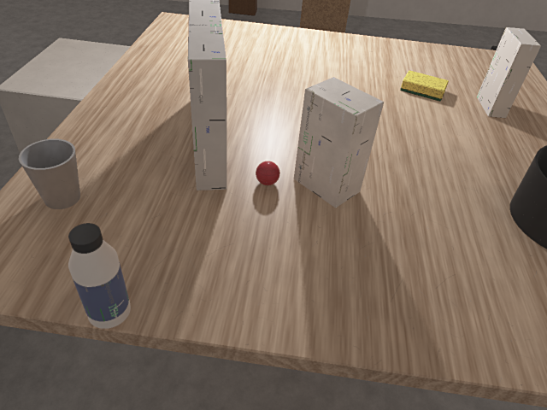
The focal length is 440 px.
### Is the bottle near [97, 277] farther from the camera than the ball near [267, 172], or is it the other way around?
ball

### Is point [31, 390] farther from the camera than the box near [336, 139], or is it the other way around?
point [31, 390]

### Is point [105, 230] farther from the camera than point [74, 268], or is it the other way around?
point [105, 230]

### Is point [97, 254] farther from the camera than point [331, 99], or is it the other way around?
point [331, 99]

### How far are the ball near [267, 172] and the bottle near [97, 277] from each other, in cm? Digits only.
32.1

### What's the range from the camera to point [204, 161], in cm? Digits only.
66.0

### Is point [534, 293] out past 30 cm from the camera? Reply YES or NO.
YES

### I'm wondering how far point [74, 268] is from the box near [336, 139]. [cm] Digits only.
37.5

